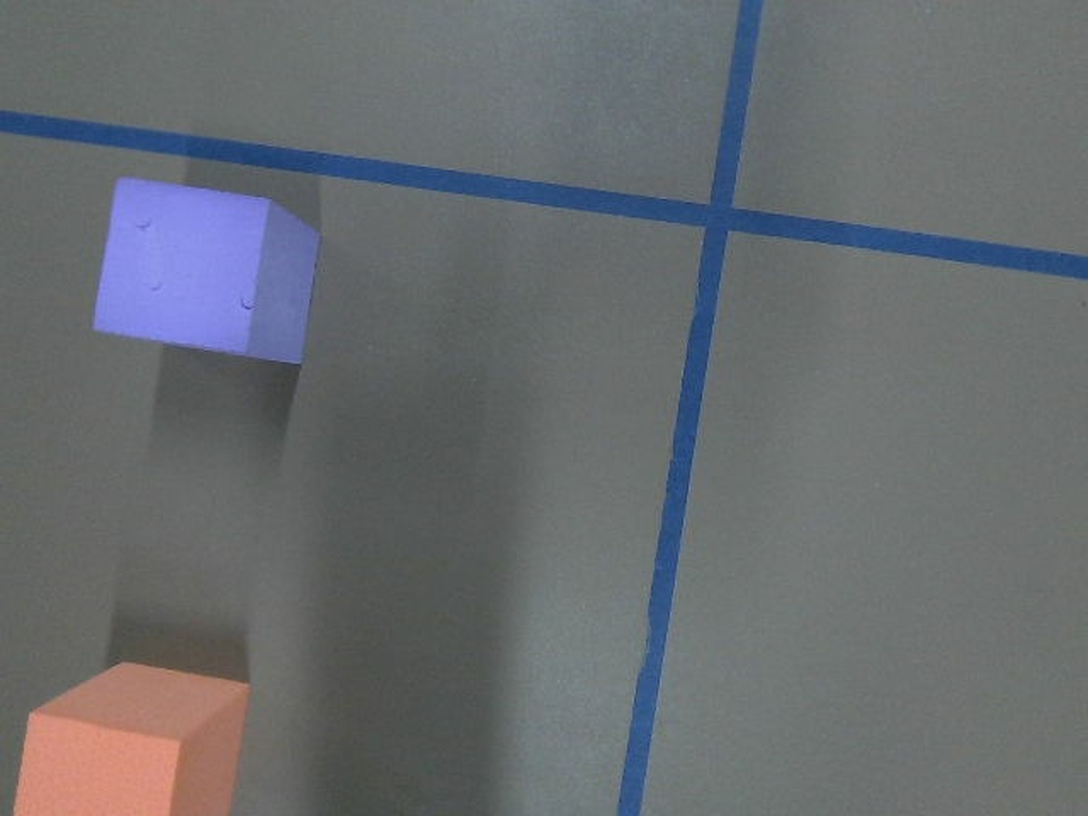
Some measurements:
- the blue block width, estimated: 0.08 m.
